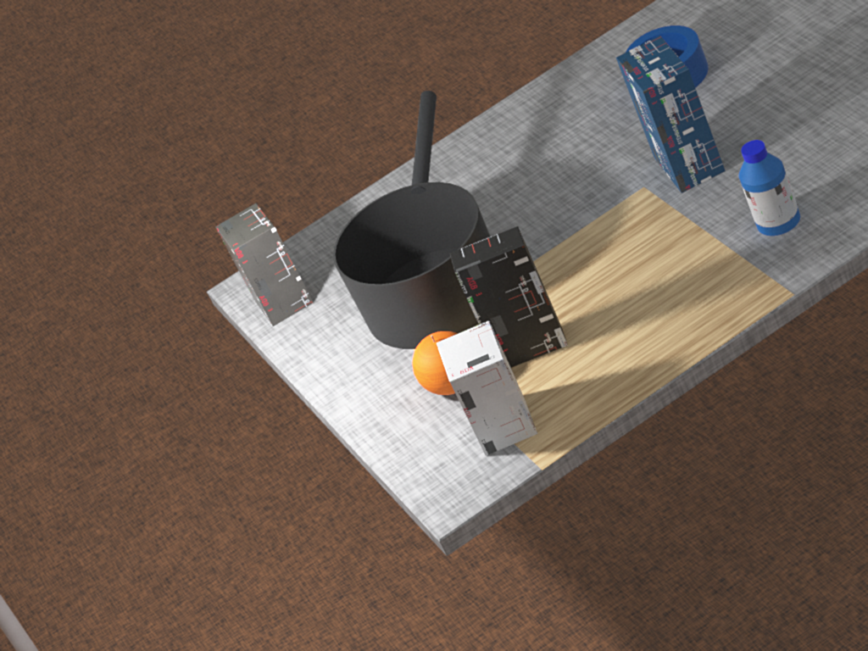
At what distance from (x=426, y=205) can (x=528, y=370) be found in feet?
1.04

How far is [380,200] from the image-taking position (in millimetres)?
3361

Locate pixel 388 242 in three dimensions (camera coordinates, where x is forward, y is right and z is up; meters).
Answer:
(3.396, -0.060, 0.110)

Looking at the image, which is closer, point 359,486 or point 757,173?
point 757,173

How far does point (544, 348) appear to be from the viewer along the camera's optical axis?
318.1cm

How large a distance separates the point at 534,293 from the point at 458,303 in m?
0.15

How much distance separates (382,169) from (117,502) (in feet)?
2.81

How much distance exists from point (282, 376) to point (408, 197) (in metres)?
0.29

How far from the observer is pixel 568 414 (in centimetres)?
308.9

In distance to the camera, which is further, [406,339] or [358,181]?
[358,181]

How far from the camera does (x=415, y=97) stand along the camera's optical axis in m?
4.85

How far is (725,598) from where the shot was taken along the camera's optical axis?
3.61m

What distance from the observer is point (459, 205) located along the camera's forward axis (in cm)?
334.6

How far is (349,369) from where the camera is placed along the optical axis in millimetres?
3305

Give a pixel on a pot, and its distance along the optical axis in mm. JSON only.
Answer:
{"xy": [409, 250], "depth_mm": 3415}

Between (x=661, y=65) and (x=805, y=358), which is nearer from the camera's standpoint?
(x=661, y=65)

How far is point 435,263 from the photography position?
3402mm

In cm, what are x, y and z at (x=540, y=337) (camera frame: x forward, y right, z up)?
(316.9, 13.2, -1.5)
